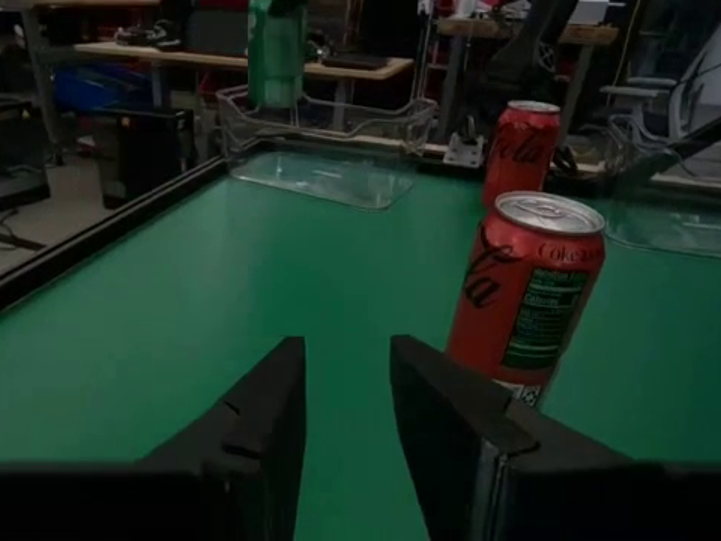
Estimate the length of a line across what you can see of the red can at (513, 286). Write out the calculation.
Physical size ≈ 5.8 cm
Edge pixels: (469, 267), (580, 314)
Apparent size = sqrt((580 - 469)^2 + (314 - 267)^2) = 121 px
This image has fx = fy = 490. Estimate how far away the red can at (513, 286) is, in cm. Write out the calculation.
Distance = focal length * physical size / apparent size = 490 * 5.8 / 121 = 23.5 cm
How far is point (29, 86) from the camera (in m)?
3.673
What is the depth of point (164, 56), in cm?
258.1
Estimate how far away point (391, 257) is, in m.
0.473
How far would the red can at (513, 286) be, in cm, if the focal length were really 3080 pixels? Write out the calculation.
Distance = focal length * physical size / apparent size = 3080 * 5.8 / 121 = 147.6 cm
